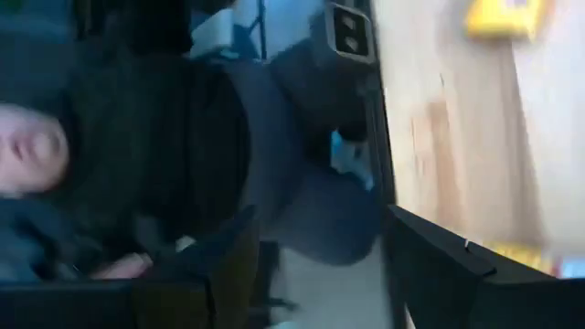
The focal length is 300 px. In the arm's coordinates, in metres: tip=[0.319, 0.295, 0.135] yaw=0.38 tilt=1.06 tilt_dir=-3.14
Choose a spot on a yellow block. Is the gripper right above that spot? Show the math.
Yellow block: pixel (498, 17)
Where the gripper would land: (505, 191)
Gap right in the image ≈ 0.002 m
Gap up in the image ≈ 0.099 m
Image right, in the arm's axes = (cos(yaw), sin(yaw)) = (cos(0.38), sin(0.38)) = (0.929, 0.371)
Image up, in the arm's axes = (-sin(yaw), cos(yaw)) = (-0.371, 0.929)
Move = gap right × image right + gap up × image up = 0.002 × (0.929, 0.371) + 0.099 × (-0.371, 0.929) = (-0.035, 0.093) m
Target = tip + move = (0.319, 0.295) + (-0.035, 0.093) = (0.284, 0.388) m
Length of the move = √((-0.035)² + 0.093²) = 0.099 m
Lined up (within 0.02 m)? 0.099 ≥ 0.02, so no
